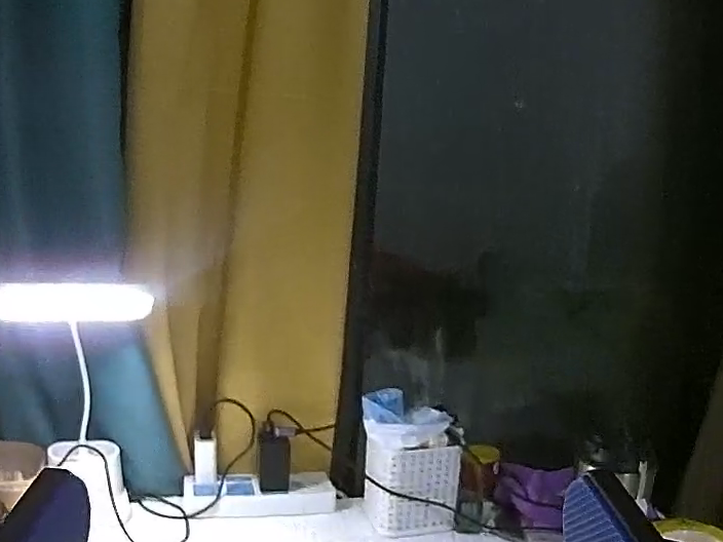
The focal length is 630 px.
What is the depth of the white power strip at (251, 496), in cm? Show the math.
Physical size ≈ 19.2 cm
Edges: (181, 498), (336, 494)
Size in the image = √((336 − 181)² + (498 − 494)²) = 155 px
Distance from the camera = focal length × physical size / size in the image = 630 × 19.2 / 155 = 78.0 cm
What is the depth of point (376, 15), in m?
0.597
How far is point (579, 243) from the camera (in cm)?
80.9
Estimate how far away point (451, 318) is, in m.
0.799
